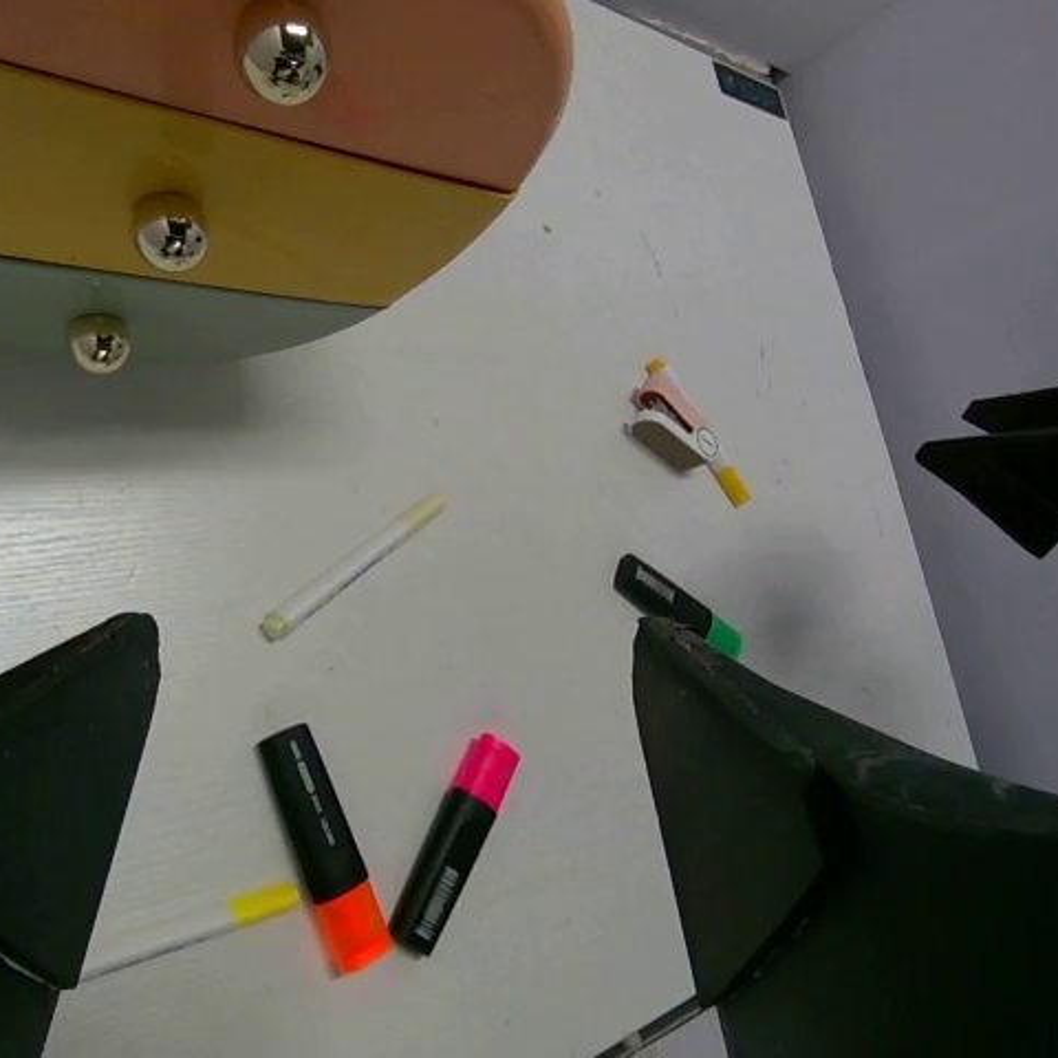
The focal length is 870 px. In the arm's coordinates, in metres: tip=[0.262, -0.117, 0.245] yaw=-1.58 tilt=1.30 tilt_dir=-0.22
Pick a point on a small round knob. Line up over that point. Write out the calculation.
Small round knob: at (285, 56)
Where the gripper would land: (48, 747)
Offset right in the picture ≈ -0.021 m (measured parallel to the ground, though from here the point appears right of the landing spot)
Offset up in the picture ≈ 0.135 m
Picture right, in the arm's axes = (cos(yaw), sin(yaw)) = (cos(-1.58), sin(-1.58)) = (-0.009, -1.000)
Picture up, in the arm's axes = (-sin(yaw), cos(yaw)) = (1.000, -0.009)
Move = offset right * picture right + offset up * picture up = -0.021 * (-0.009, -1.000) + 0.135 * (1.000, -0.009) = (0.135, 0.020) m
New position = tip + move = (0.262, -0.117) + (0.135, 0.020) = (0.397, -0.097) m
Length of the move = sqrt(0.135^2 + 0.020^2) = 0.136 m
Lined up before the move (within 0.02 m)? 0.136 >= 0.02, so no
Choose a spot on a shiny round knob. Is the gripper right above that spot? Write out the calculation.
Shiny round knob: at (170, 241)
Where the gripper would land: (48, 747)
Offset right in the picture ≈ -0.020 m (measured parallel to the ground, though from here the point appears right of the landing spot)
Offset up in the picture ≈ 0.132 m
Picture right, in the arm's axes = (cos(yaw), sin(yaw)) = (cos(-1.58), sin(-1.58)) = (-0.009, -1.000)
Picture up, in the arm's axes = (-sin(yaw), cos(yaw)) = (1.000, -0.009)
Move = offset right * picture right + offset up * picture up = -0.020 * (-0.009, -1.000) + 0.132 * (1.000, -0.009) = (0.132, 0.019) m
New position = tip + move = (0.262, -0.117) + (0.132, 0.019) = (0.394, -0.098) m
Length of the move = sqrt(0.132^2 + 0.019^2) = 0.133 m
Lined up (within 0.02 m)? 0.133 >= 0.02, so no
